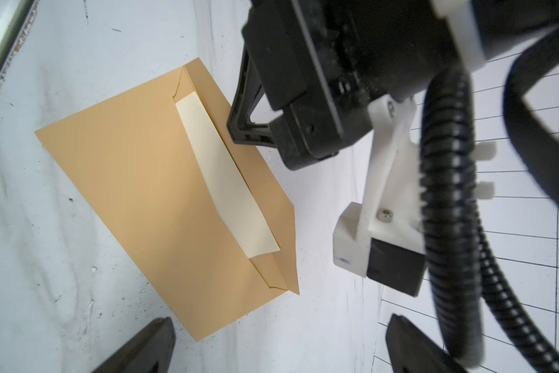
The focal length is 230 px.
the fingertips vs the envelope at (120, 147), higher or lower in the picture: lower
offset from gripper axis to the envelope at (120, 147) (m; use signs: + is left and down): +0.131, -0.043
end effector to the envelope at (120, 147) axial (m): 0.117
